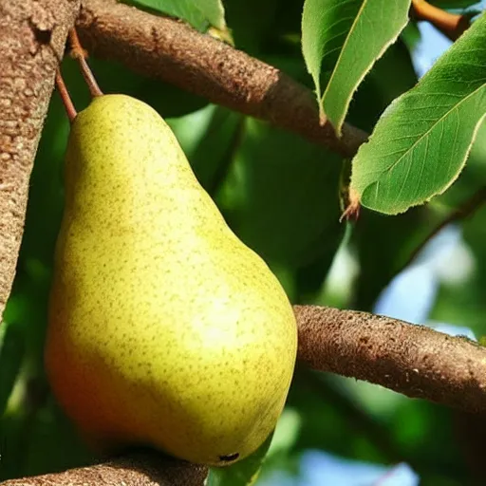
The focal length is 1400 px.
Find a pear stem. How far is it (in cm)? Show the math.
Location: (84, 64)
Opposite edges: (70, 29), (97, 96)
Apparent size = √((97 - 70)² + (96 - 29)²) = 72 px
Real size ≈ 2.0 cm
Distance = focal length × real size / apparent size = 1400 × 2.0 / 72 = 38.9 cm
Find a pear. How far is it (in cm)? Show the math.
Location: (159, 300)
Opposite edges: (97, 98), (216, 465)
Apparent size = √((216 - 97)² + (465 - 98)²) = 386 px
Real size ≈ 10.0 cm
Distance = focal length × real size / apparent size = 1400 × 10.0 / 386 = 36.3 cm
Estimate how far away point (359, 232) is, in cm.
48.2
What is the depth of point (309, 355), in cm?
39.0
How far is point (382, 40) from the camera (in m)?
0.36
